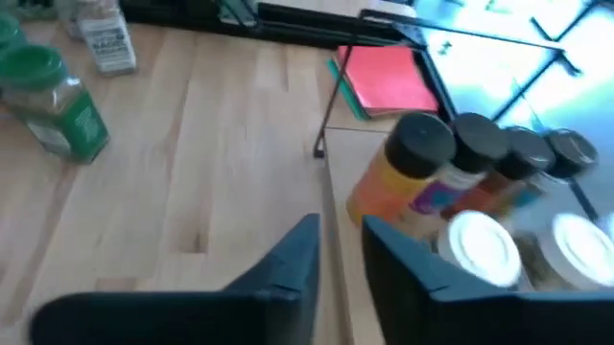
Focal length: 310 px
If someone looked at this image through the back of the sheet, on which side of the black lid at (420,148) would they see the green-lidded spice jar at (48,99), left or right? right
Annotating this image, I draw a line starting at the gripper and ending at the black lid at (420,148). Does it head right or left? right
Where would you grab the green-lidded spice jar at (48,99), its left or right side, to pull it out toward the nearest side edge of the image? left
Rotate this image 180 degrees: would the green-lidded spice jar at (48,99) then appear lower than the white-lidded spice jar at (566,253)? yes
